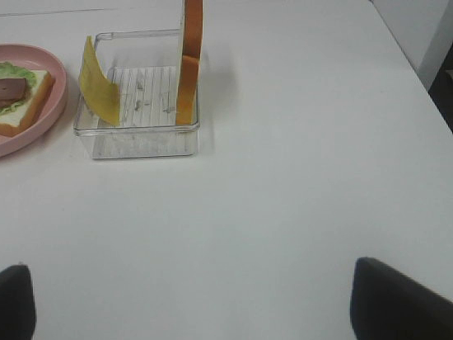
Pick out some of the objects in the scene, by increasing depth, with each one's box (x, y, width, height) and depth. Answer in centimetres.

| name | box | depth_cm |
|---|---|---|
| yellow cheese slice | [175, 0, 28, 125] | 38.8 |
| yellow cheese slice | [79, 36, 41, 90] | 50.7 |
| clear plastic basket | [74, 30, 125, 128] | 57.2 |

